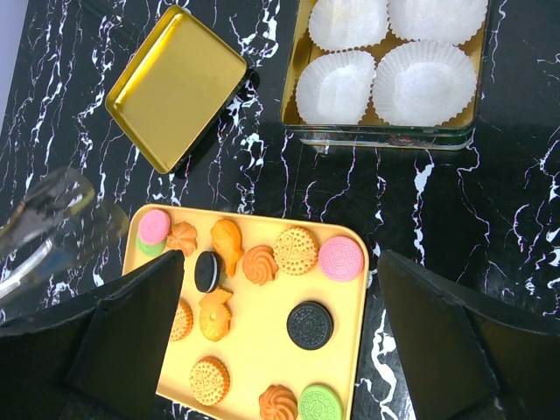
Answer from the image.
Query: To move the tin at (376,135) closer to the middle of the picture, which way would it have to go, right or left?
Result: left
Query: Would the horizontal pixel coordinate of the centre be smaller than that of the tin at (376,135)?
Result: yes
